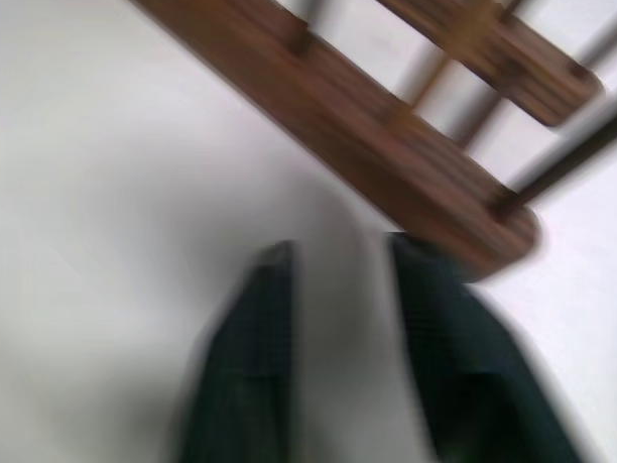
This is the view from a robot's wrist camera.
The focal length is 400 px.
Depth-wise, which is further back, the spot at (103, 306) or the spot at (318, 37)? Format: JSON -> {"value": "spot at (318, 37)"}
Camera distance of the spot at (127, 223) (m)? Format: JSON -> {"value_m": 0.103}
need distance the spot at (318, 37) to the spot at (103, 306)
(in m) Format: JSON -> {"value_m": 0.096}
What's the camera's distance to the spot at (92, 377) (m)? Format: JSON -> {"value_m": 0.084}
